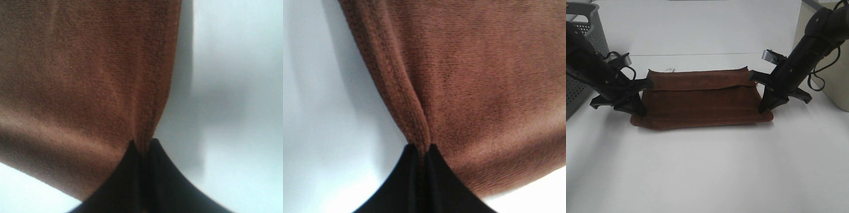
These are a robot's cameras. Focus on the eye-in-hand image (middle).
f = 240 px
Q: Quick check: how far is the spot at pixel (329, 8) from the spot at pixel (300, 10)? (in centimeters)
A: It comes to 1.2 centimeters.
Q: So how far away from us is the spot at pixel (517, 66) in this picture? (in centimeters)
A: Maybe 18.4 centimeters.
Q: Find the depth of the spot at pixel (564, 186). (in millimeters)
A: 239 millimeters, roughly.
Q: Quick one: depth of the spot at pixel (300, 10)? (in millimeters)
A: The spot at pixel (300, 10) sits about 103 millimeters away.
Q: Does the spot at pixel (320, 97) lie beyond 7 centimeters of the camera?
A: yes
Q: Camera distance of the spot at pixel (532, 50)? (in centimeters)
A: That's 19.1 centimeters.
